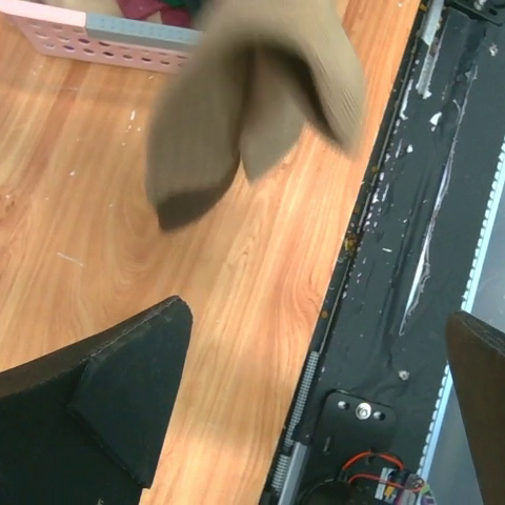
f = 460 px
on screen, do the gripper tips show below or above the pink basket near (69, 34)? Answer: Below.
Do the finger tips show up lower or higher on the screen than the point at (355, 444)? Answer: Higher.
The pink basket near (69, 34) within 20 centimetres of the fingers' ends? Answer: Nope.
